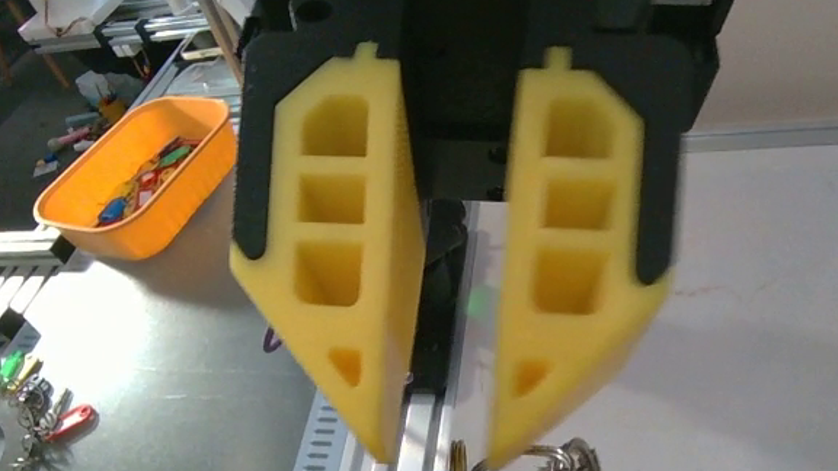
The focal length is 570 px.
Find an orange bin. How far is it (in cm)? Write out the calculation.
Position in the image: (70, 205)
Opposite edges: (77, 246), (221, 102)
Size in the image = sqrt((221 - 77)^2 + (246 - 102)^2) = 204 px
Physical size ≈ 25.0 cm
Depth = focal length * physical size / size in the image = 570 * 25.0 / 204 = 69.9 cm
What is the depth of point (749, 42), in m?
0.63
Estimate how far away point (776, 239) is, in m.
0.54
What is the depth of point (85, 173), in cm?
71.1
